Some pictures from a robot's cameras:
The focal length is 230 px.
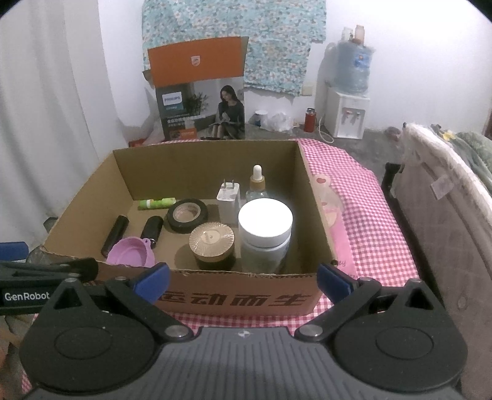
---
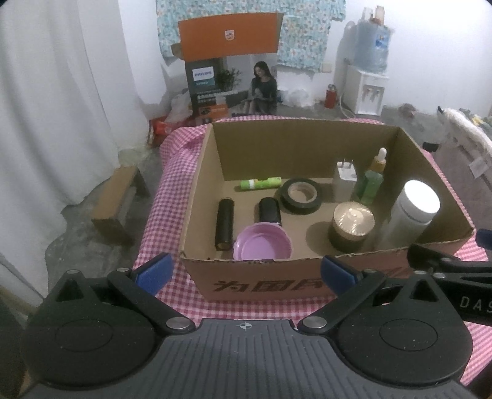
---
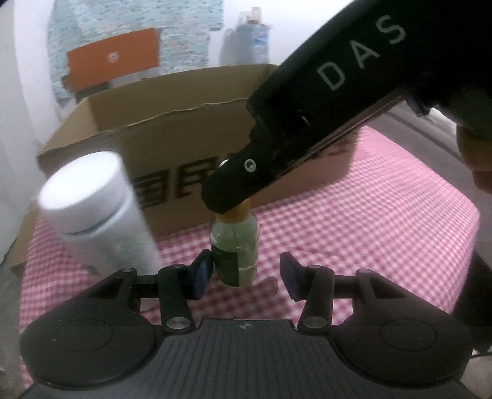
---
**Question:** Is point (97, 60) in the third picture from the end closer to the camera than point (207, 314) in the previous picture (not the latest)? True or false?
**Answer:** False.

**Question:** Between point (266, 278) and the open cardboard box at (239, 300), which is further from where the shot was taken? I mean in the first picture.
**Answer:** The open cardboard box at (239, 300).

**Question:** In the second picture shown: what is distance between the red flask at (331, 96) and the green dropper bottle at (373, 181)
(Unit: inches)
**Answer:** Roughly 57.0in.

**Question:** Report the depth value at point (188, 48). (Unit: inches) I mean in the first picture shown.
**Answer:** Roughly 31.3in.

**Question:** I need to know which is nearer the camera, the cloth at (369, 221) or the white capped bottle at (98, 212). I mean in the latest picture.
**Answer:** The white capped bottle.

